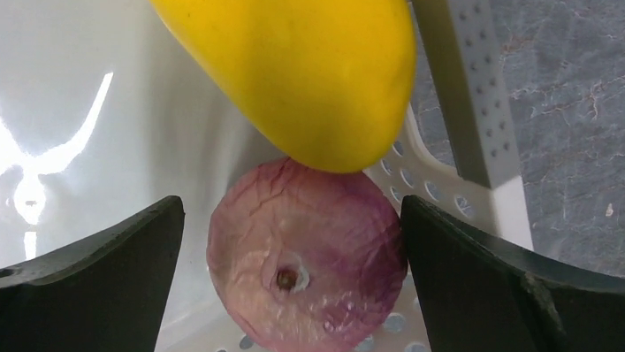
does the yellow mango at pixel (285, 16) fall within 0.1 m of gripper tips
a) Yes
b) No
a) Yes
